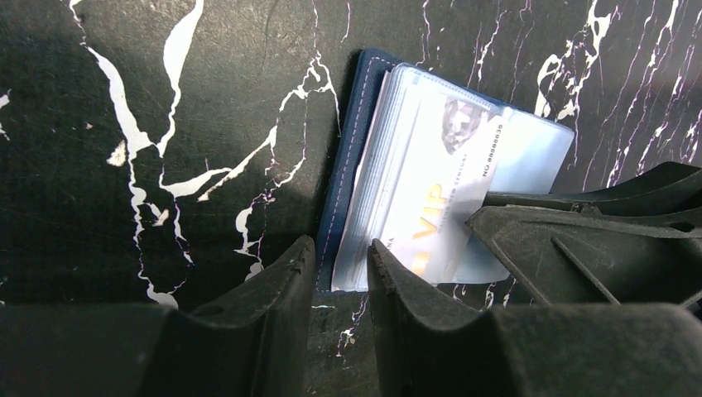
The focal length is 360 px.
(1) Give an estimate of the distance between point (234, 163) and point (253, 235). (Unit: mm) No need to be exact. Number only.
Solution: 29
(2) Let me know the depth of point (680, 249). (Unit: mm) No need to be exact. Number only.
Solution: 146
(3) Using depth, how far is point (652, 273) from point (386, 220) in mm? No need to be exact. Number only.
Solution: 118
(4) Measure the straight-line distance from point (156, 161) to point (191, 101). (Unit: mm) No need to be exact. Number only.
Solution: 22
